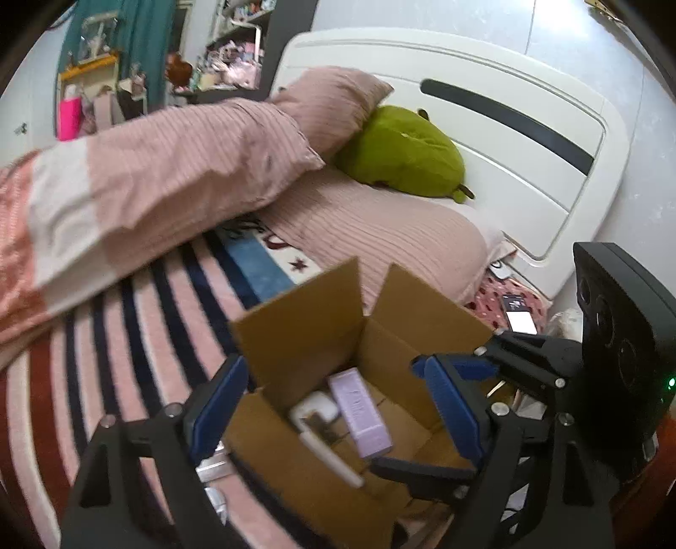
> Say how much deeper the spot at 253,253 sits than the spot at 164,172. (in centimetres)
Close to 14.2cm.
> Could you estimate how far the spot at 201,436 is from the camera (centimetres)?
6.4cm from the camera.
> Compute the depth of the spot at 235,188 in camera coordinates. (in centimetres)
Around 42.9cm.
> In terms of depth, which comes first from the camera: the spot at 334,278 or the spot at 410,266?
The spot at 334,278.
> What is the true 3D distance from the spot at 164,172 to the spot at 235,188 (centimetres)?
Around 14.2cm, point to point.
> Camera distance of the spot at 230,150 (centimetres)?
Around 39.4cm.
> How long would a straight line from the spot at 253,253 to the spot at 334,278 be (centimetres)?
I'd say 31.0cm.
